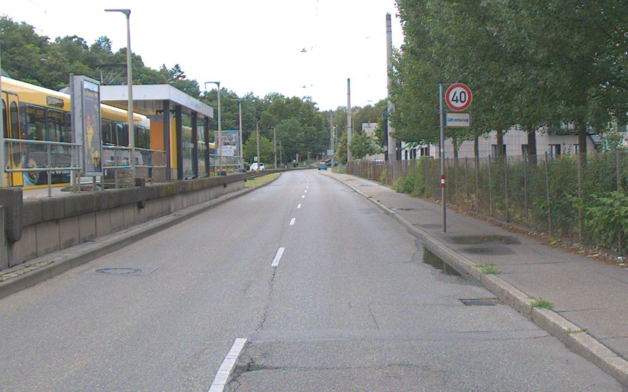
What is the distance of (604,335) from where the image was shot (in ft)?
25.1

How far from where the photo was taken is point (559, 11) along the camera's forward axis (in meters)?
15.1

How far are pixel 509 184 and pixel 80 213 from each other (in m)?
10.5

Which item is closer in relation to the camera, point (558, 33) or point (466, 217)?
point (558, 33)

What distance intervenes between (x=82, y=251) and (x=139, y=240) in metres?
3.68

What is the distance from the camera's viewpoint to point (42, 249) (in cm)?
1379

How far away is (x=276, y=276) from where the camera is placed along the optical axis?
13.1 meters

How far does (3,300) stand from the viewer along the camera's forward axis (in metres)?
10.5

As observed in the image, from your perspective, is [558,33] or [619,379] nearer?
[619,379]

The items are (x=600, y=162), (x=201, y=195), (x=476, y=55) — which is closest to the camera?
(x=600, y=162)

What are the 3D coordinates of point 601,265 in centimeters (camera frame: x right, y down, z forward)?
(420, 96, 1259)

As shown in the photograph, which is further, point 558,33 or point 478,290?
point 558,33

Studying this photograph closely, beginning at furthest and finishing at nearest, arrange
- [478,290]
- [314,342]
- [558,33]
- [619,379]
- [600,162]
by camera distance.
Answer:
[558,33], [600,162], [478,290], [314,342], [619,379]

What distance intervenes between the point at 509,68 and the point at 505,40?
312 cm

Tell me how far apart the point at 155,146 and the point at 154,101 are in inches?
56.2

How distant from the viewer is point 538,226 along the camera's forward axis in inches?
734

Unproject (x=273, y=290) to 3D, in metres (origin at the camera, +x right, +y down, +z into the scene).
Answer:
(-0.53, 1.19, 11.55)

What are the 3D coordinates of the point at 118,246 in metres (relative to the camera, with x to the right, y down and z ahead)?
(-3.65, 0.90, 16.39)

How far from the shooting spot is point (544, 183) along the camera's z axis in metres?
18.0

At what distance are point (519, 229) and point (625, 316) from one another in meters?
11.1

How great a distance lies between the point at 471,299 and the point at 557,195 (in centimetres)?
665

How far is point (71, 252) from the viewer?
47.7 feet

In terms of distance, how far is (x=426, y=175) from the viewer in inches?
1478
